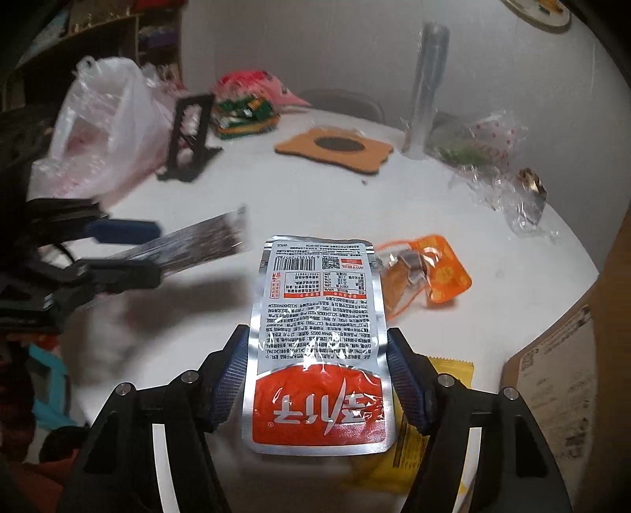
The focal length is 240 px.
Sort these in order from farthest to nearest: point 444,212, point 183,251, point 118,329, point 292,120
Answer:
point 292,120
point 444,212
point 118,329
point 183,251

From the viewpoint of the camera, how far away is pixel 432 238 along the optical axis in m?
0.214

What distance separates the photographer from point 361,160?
1.201ft

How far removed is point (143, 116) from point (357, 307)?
1.346 feet

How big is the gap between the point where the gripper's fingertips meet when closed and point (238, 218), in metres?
0.080

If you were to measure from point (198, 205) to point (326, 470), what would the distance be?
0.977ft

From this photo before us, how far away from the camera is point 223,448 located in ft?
0.359

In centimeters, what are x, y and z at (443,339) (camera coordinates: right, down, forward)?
(10.3, 5.6, 16.9)

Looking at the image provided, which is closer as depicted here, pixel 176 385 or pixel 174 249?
pixel 176 385

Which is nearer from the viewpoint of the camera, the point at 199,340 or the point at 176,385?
the point at 176,385

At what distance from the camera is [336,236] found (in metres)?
0.242

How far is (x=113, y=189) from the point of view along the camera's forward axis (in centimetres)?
27.9

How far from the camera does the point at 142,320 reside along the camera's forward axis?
16.1cm

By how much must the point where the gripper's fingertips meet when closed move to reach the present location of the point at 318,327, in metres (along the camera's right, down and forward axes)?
(0.001, -0.009, -0.019)

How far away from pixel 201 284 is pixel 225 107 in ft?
1.342

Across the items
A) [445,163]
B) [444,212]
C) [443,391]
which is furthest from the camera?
[445,163]

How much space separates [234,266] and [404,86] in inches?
41.89

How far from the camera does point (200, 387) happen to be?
0.236 feet

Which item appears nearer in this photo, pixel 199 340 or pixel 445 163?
pixel 199 340

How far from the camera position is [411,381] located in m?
0.078

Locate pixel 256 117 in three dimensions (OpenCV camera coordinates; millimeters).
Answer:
(-120, -315, 422)

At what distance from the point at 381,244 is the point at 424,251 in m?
0.046

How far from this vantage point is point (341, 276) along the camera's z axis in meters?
0.130

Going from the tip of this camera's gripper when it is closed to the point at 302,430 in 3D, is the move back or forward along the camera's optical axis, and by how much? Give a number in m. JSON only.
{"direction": "back", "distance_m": 0.047}

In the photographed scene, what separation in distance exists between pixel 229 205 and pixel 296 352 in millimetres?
222

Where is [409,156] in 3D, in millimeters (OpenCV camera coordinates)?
(190, -226, 422)

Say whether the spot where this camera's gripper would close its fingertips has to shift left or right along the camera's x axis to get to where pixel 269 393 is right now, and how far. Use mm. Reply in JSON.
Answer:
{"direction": "left", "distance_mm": 20}
